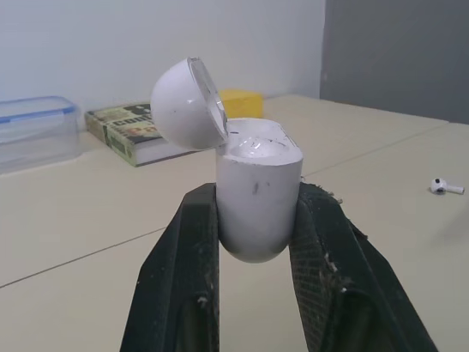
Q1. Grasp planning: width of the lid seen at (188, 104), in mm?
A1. 16 millimeters

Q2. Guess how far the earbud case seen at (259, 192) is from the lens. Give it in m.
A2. 0.075 meters

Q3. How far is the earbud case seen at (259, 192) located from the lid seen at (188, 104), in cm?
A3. 2.5 centimeters

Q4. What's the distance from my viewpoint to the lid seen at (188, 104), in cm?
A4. 7.1 centimeters

